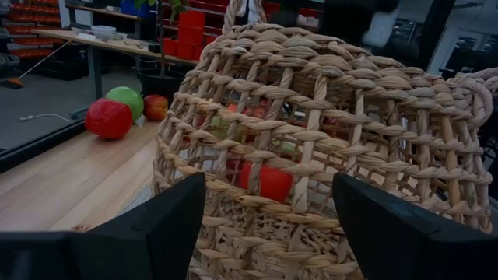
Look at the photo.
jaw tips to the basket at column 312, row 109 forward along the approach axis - 4.5 centimetres
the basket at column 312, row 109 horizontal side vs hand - right
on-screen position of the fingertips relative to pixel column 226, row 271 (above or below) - above
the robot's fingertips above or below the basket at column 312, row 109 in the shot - below
